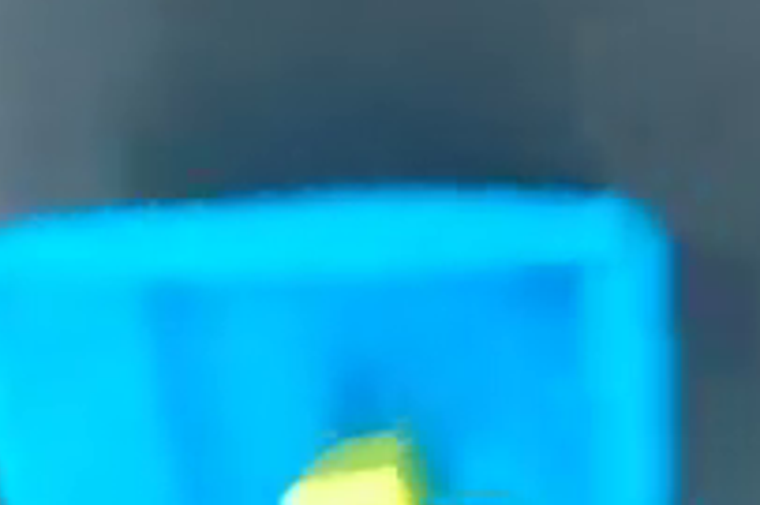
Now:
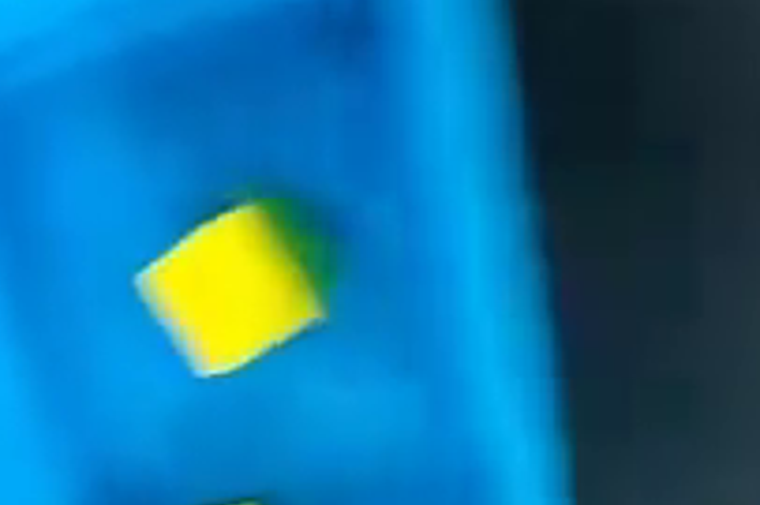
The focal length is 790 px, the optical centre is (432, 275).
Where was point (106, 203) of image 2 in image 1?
[266, 378]
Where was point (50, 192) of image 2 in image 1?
[212, 357]
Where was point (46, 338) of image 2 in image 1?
[190, 476]
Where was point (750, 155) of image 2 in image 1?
out of view
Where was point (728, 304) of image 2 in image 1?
out of view
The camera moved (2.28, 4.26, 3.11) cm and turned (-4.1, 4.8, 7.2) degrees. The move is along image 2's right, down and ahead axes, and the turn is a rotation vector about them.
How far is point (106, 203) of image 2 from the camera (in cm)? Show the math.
Same point in image 1: (266, 378)
Lens distortion: too large to triangulate
Depth ≈ 20.7 cm
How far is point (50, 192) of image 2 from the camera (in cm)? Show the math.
Same point in image 1: (212, 357)
Lens distortion: too large to triangulate
Depth ≈ 20.8 cm
